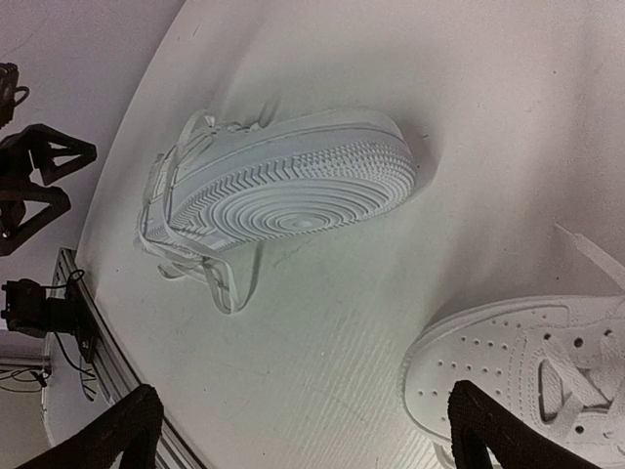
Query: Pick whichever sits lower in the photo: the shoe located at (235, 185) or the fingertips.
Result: The fingertips.
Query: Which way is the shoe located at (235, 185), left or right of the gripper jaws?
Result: Left.
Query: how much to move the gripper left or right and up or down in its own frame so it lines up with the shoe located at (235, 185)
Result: Left: 4.3 cm, up: 2.8 cm.
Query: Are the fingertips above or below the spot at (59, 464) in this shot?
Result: Above.
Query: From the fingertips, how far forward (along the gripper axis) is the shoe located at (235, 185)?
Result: 12.5 cm.
